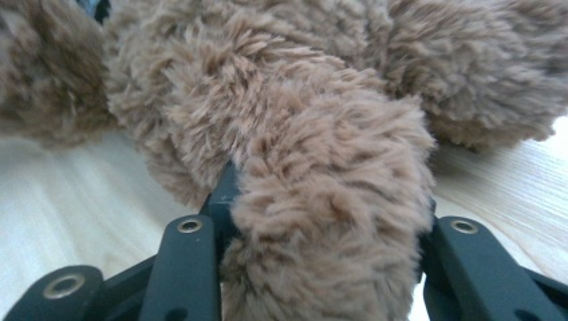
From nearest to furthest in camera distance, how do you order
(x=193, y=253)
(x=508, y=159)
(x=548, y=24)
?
(x=193, y=253) < (x=548, y=24) < (x=508, y=159)

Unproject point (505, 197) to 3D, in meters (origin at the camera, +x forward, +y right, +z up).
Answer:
(0.143, 0.110, -0.018)

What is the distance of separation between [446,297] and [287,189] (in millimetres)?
43

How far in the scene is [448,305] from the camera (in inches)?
2.54

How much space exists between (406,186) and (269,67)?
4.9 centimetres

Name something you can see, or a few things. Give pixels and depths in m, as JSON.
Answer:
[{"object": "tabletop", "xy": [81, 201], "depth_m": 0.200}, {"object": "bear", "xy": [335, 221], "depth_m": 0.067}]

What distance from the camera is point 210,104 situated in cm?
8.5

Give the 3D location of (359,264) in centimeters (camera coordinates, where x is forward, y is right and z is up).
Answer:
(6.4, 1.7, -2.3)

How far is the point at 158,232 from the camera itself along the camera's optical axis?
17.1 centimetres

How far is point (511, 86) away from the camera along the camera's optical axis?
101 mm

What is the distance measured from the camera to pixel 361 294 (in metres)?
0.062

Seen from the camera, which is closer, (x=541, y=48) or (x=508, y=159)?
(x=541, y=48)

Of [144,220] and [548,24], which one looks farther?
[144,220]

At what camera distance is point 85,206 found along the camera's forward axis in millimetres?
196

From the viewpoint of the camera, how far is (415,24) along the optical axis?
10.7cm

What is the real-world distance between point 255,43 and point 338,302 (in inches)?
2.83

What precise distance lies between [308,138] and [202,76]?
0.126 ft

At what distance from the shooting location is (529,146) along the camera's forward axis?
0.157 meters
